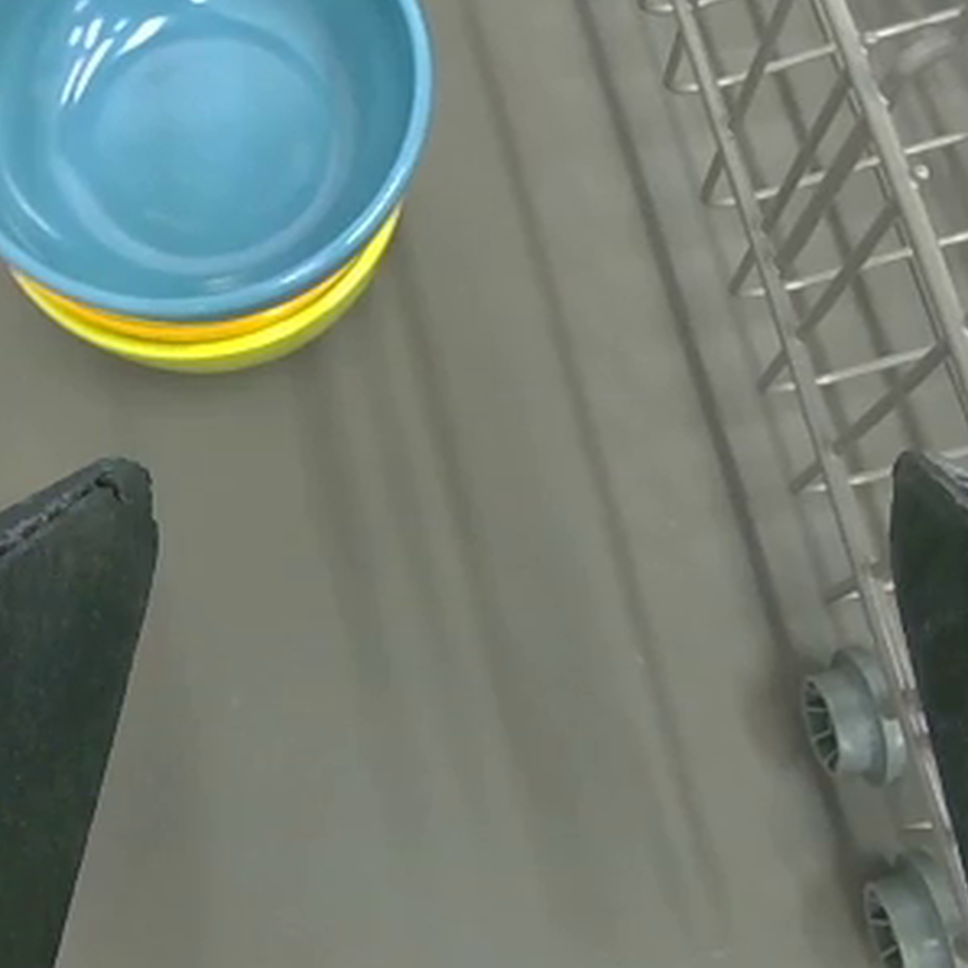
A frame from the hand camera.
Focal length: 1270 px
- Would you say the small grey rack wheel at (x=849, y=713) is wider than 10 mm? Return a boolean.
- True
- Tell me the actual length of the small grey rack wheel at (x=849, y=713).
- About 32 mm.
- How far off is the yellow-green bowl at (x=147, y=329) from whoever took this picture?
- About 301 mm.
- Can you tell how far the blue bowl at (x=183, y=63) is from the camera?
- About 334 mm.
